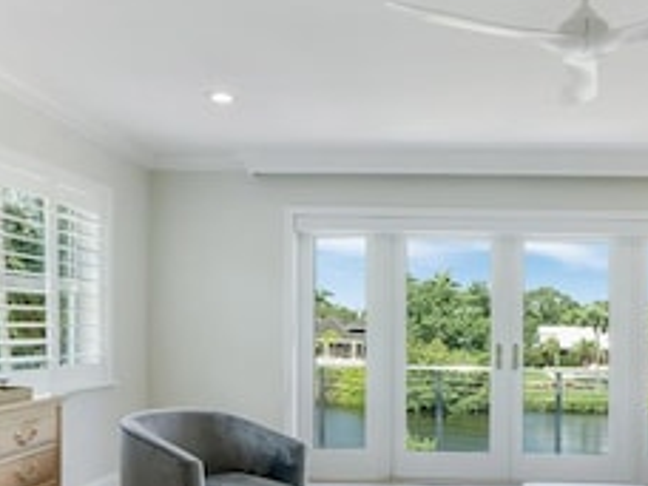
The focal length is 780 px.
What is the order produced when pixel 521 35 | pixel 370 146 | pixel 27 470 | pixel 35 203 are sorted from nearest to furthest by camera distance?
pixel 521 35
pixel 27 470
pixel 35 203
pixel 370 146

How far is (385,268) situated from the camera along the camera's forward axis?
6201 millimetres

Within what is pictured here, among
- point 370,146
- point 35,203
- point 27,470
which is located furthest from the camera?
point 370,146

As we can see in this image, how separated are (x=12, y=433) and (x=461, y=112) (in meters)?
2.91

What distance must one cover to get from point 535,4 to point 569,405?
12.4ft

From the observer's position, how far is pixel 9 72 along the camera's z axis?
4398mm

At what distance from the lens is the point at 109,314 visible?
566 cm

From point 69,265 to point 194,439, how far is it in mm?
1443

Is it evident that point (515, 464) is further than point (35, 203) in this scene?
Yes

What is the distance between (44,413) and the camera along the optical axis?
12.6ft

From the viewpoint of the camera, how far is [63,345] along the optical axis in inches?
203

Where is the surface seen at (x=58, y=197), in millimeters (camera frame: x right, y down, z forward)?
(-1562, -246, 5120)

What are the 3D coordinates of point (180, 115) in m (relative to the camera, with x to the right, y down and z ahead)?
(-0.83, -0.76, 5.08)

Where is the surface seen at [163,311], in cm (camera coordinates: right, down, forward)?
(-120, 56, 636)

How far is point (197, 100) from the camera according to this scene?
4.73m

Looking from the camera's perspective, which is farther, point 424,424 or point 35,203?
point 424,424

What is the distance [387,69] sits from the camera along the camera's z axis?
396 centimetres

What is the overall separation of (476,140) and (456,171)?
17.6 inches

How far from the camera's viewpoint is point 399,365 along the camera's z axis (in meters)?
6.13

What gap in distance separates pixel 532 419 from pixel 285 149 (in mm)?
2818

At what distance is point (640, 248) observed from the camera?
581 cm

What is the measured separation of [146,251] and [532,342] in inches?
122

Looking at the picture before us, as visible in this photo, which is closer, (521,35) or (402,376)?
(521,35)
